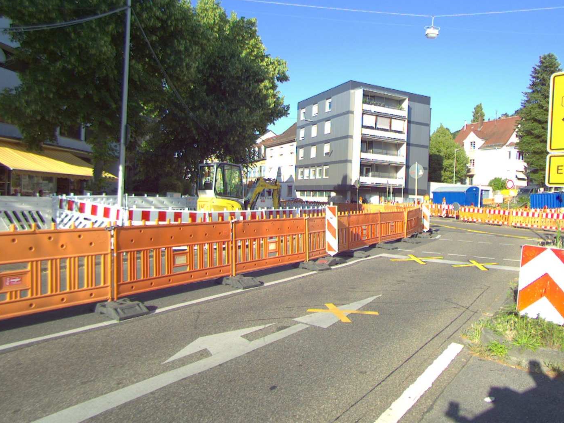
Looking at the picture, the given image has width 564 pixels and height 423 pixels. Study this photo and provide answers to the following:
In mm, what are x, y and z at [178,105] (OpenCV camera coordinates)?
(-4605, -4556, 17991)

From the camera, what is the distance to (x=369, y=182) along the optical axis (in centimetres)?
4659

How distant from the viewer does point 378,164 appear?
48.4 metres

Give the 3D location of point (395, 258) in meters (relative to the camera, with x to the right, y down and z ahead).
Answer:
(2.77, 1.09, 9.63)

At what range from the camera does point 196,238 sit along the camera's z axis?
6484mm

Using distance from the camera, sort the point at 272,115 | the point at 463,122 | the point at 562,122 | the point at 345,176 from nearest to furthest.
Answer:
1. the point at 562,122
2. the point at 272,115
3. the point at 345,176
4. the point at 463,122

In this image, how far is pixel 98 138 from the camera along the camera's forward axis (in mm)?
13229

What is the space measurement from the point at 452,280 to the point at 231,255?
4.08 metres

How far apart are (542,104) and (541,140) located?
0.55m

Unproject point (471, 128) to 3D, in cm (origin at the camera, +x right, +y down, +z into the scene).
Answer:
(3310, -1392, 6825)

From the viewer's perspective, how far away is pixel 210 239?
6.70 metres

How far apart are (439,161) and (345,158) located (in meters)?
25.8

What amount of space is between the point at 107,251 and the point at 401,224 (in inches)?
433

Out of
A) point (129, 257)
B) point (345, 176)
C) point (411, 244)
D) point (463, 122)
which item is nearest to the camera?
point (129, 257)

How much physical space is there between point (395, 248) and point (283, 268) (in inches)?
177

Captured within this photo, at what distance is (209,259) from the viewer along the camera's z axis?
22.0 ft

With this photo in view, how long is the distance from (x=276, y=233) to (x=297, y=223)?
2.28 ft

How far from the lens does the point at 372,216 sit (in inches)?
476

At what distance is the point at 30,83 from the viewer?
37.3 ft

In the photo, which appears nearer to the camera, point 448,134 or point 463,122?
point 448,134

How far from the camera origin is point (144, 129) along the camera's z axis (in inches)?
606

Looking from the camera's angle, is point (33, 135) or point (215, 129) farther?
point (215, 129)

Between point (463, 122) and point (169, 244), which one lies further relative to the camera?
point (463, 122)
